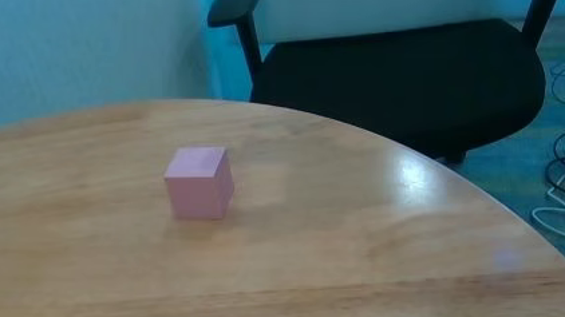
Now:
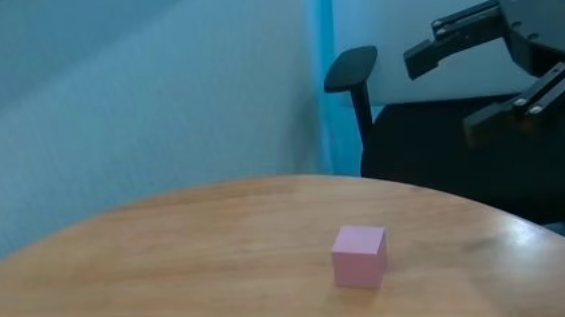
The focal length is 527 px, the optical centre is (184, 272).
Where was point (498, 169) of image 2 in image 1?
[381, 105]
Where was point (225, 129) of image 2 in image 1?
[98, 64]
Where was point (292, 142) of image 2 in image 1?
[179, 82]
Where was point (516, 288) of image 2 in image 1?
[366, 209]
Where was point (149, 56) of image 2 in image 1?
out of view
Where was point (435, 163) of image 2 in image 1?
[322, 102]
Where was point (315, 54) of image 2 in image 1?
out of view
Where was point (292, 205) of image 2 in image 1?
[140, 132]
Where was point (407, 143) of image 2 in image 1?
[295, 82]
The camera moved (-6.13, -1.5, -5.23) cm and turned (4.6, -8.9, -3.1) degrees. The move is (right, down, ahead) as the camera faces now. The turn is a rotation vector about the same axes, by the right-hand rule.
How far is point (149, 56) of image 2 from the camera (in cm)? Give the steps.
Same point in image 1: out of view, so can't triangulate
Depth ≈ 73.0 cm
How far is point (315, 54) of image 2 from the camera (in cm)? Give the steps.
Same point in image 1: out of view, so can't triangulate
Depth ≈ 123.3 cm
